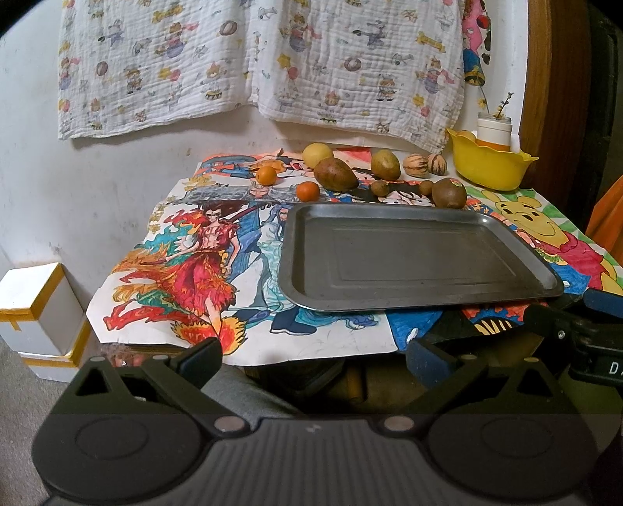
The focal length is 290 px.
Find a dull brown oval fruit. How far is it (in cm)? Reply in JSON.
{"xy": [331, 173], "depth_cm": 42.7}
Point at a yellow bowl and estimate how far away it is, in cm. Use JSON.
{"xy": [487, 167], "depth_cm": 49.1}
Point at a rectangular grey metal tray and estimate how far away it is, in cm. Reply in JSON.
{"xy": [347, 257], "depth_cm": 29.7}
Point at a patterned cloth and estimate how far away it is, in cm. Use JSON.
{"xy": [370, 65], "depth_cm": 48.6}
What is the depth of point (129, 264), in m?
0.255
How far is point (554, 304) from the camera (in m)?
0.226
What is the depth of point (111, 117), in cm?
47.0
